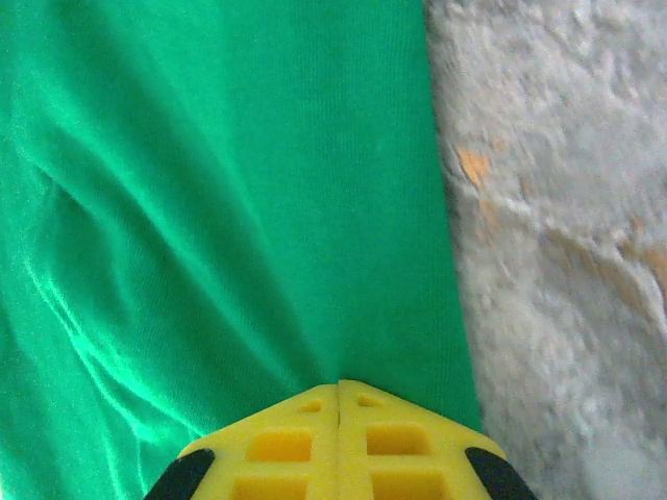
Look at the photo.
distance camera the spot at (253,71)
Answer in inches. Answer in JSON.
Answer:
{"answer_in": 3.7}
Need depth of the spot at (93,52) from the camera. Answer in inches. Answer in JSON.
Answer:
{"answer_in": 4.7}
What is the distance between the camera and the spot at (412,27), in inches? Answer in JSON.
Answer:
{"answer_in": 2.9}
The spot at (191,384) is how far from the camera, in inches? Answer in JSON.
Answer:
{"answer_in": 4.2}
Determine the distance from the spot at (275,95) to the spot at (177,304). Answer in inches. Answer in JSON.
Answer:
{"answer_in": 2.4}
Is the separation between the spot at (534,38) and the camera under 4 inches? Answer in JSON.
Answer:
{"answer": true}
